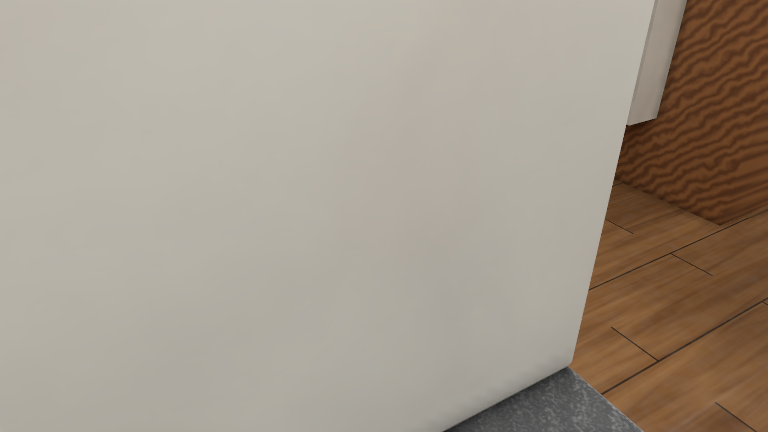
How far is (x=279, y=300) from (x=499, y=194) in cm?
17.9

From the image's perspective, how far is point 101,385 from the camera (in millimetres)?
280

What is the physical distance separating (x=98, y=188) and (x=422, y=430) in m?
0.356

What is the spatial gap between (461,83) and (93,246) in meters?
0.227

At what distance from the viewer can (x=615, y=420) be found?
0.494 meters

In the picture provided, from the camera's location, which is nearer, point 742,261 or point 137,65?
point 137,65

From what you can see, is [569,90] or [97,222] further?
[569,90]

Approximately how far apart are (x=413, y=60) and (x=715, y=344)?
4.382 feet

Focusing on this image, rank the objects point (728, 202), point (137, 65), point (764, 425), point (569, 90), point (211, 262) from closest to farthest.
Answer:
point (137, 65) < point (211, 262) < point (569, 90) < point (764, 425) < point (728, 202)

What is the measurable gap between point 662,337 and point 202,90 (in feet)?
4.494

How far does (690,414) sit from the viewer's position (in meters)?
1.074

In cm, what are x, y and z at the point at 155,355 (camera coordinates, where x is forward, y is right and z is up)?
(28.8, -13.4, -8.2)

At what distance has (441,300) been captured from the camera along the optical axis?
0.392 m

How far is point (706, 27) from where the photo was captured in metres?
1.604

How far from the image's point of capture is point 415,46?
0.283 metres

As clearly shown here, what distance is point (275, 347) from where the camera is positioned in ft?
1.082

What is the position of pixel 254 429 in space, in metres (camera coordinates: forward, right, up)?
(0.354, -0.093, -0.154)

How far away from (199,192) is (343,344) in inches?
6.37

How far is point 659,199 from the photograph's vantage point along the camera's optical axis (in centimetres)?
191.2

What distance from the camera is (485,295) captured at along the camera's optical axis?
1.369 feet

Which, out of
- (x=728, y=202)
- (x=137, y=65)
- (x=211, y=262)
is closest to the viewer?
(x=137, y=65)

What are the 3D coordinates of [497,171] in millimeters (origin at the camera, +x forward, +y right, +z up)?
(359, 83, 33)

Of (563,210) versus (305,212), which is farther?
(563,210)
